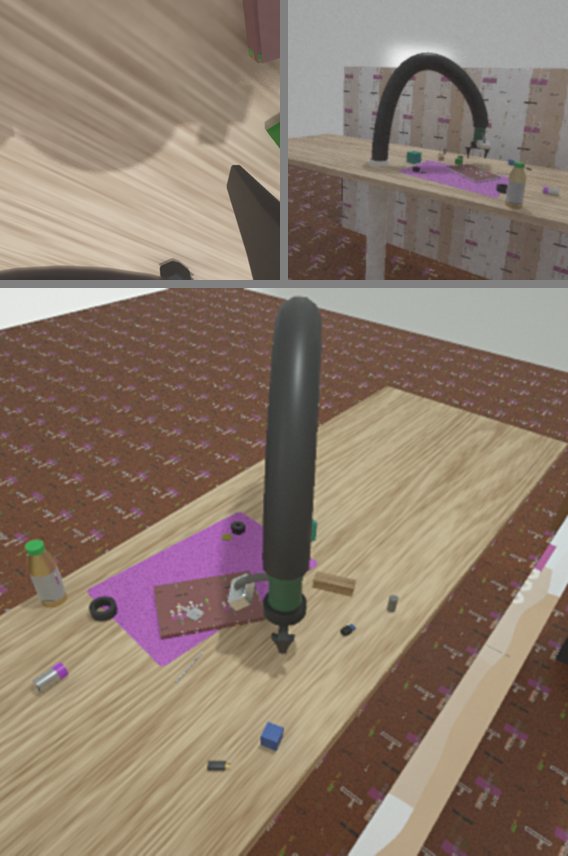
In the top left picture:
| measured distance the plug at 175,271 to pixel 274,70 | 138 mm |
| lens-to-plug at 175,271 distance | 177 mm |
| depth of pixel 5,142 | 127 mm |
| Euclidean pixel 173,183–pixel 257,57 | 76 mm |
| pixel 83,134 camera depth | 125 mm |
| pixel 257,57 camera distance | 95 mm |
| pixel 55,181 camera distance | 142 mm |
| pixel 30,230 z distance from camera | 164 mm |
